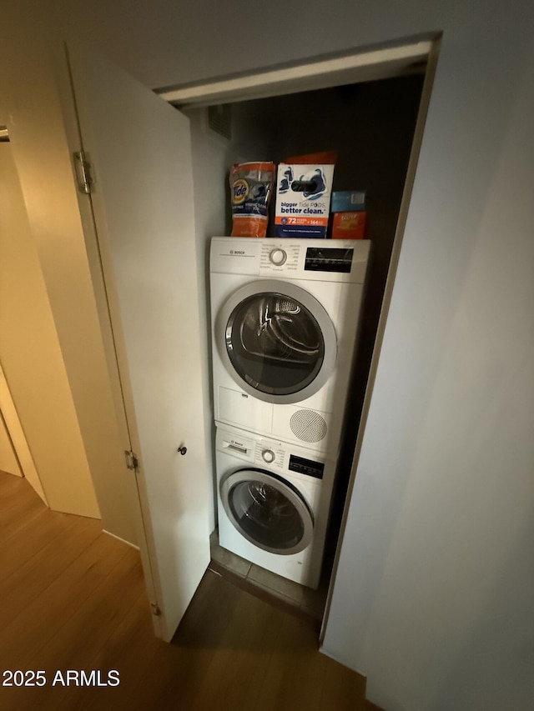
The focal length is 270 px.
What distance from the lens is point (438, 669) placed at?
0.89 metres

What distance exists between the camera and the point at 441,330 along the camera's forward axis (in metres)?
0.62

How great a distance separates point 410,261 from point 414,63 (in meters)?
0.39

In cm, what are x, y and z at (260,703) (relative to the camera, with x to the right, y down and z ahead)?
(-2, 131, 103)

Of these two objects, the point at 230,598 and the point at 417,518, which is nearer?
the point at 417,518

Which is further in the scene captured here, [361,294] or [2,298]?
[2,298]

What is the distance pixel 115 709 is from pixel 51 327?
1.48 m

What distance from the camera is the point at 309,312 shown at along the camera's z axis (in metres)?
0.94

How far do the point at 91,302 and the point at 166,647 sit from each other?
146 cm

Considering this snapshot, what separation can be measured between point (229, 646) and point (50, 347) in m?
1.54

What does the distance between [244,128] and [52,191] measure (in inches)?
33.9

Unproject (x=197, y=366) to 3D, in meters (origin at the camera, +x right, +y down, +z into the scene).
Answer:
(-0.28, 0.04, 1.08)

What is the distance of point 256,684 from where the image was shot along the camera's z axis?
107 centimetres

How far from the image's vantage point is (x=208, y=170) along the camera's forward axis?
3.52ft

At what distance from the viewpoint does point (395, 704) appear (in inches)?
39.6

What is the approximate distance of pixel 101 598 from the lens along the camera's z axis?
1322 mm

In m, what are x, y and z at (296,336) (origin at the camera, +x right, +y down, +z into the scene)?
(0.12, -0.07, 1.07)

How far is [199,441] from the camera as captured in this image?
1186 millimetres

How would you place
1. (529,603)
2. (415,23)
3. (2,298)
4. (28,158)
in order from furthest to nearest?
(2,298)
(28,158)
(529,603)
(415,23)

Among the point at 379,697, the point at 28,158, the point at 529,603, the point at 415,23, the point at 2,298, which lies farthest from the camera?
the point at 2,298

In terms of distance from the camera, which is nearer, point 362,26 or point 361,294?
point 362,26

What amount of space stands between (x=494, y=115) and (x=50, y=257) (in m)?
1.30

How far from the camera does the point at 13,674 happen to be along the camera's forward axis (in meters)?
1.07
